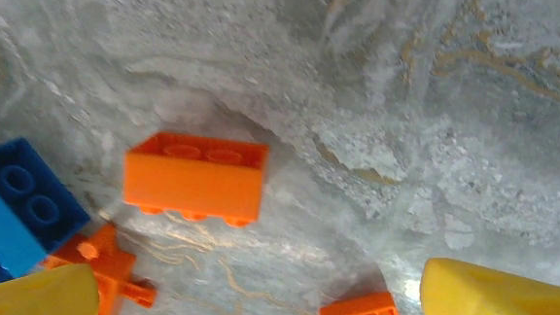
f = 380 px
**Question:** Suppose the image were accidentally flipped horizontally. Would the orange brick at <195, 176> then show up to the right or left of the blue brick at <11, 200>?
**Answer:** left

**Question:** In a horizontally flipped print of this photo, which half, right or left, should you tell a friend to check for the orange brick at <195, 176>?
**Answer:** right

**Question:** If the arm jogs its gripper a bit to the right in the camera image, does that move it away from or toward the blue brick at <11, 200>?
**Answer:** away from

